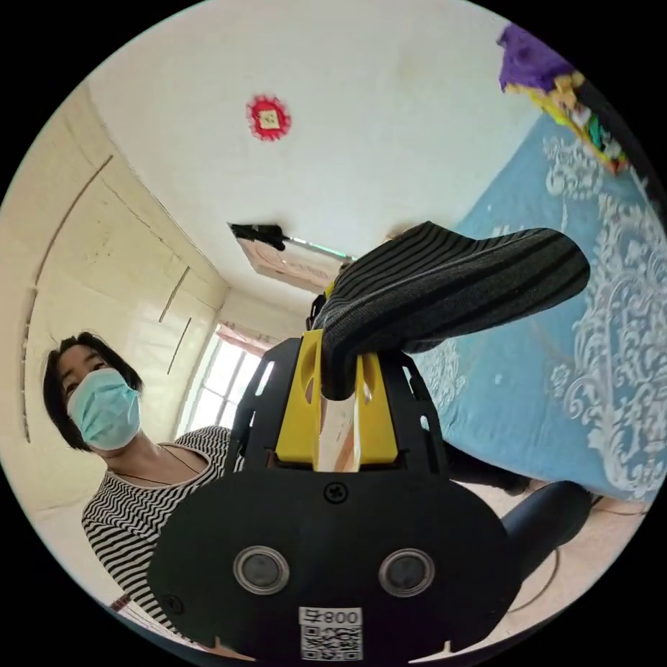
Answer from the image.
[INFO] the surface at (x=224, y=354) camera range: 3.15 m.
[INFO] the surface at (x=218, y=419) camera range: 2.98 m.
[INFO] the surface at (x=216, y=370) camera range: 3.10 m.
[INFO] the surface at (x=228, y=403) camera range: 3.03 m.
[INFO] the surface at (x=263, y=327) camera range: 2.94 m.
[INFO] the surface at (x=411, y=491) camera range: 0.04 m.
